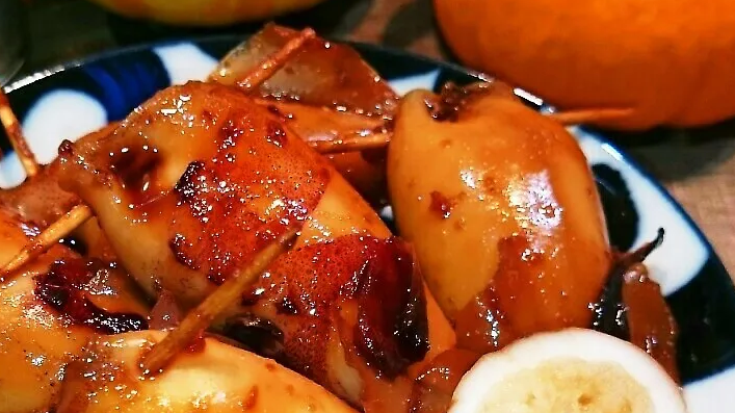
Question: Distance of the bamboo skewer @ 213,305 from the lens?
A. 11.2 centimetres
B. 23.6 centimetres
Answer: B.

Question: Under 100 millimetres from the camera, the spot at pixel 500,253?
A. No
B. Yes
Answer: A.

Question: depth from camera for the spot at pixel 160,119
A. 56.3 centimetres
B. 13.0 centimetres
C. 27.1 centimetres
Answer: C.

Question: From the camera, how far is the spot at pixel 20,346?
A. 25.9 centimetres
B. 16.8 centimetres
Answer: A.

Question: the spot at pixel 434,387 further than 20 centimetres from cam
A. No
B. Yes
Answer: B.

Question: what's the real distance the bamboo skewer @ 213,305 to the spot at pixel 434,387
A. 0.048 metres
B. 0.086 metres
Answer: A.

